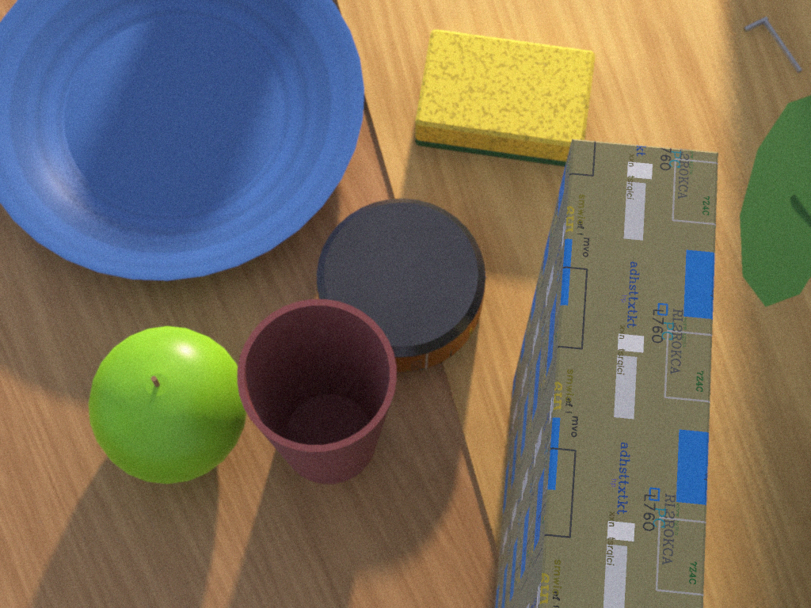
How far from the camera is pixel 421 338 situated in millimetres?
729

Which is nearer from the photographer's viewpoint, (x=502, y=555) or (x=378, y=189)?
(x=502, y=555)

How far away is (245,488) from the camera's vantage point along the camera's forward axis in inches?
29.22

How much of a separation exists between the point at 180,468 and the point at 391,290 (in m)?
0.136

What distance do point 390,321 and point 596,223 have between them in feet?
0.868

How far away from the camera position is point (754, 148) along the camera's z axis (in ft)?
2.629

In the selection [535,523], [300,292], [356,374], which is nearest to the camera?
[535,523]

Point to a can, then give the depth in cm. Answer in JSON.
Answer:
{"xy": [407, 277], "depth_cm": 73.9}

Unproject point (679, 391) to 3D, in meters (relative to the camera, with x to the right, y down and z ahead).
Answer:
(0.085, 0.027, 0.460)

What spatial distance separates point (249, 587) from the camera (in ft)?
2.381

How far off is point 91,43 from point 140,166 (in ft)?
0.263

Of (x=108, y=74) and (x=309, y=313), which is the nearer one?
(x=309, y=313)

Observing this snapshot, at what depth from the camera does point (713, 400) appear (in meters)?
0.755

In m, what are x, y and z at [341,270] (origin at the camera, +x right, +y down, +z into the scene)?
(-0.032, -0.017, 0.741)

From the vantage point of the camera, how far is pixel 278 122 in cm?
80.5

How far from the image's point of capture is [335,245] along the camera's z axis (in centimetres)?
74.5

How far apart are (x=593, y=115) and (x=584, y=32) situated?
0.167 ft

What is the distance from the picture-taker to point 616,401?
459mm

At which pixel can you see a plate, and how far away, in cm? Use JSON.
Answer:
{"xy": [173, 127], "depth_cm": 80.4}
